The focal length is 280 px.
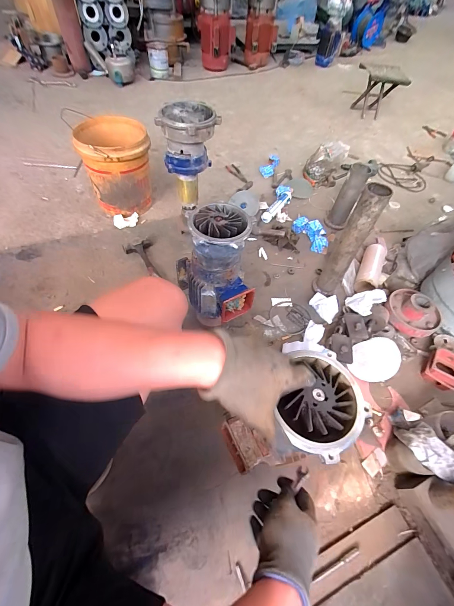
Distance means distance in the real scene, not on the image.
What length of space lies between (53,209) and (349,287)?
1482 millimetres

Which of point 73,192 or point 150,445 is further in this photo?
point 73,192

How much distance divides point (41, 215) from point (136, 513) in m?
1.361

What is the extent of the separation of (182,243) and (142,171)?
37.7 cm

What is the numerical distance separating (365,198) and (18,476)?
0.951m

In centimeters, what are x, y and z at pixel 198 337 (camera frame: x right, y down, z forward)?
(-3.4, 4.1, 33.2)

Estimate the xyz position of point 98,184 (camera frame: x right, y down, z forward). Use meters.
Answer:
(-0.598, -0.548, 1.287)

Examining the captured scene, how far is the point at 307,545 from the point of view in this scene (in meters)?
0.339

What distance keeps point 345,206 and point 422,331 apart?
2.194ft

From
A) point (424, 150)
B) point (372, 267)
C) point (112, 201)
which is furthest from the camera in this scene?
point (424, 150)

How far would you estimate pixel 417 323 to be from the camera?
1.013 m

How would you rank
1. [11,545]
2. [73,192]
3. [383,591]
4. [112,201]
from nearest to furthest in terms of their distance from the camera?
[11,545], [383,591], [112,201], [73,192]

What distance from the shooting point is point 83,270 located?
45.74 inches

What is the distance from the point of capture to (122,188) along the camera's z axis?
4.231 feet

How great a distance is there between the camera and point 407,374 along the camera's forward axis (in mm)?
980

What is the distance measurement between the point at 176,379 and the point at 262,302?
0.841 m

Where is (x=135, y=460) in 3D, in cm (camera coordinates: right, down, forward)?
(-24.5, 42.2, 74.5)

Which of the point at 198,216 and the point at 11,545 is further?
the point at 198,216

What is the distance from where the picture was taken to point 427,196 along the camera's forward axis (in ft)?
5.701

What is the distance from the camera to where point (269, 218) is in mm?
1407

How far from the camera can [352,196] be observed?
128.9 cm

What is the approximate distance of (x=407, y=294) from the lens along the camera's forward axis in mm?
1083

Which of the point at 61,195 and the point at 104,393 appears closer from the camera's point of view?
the point at 104,393
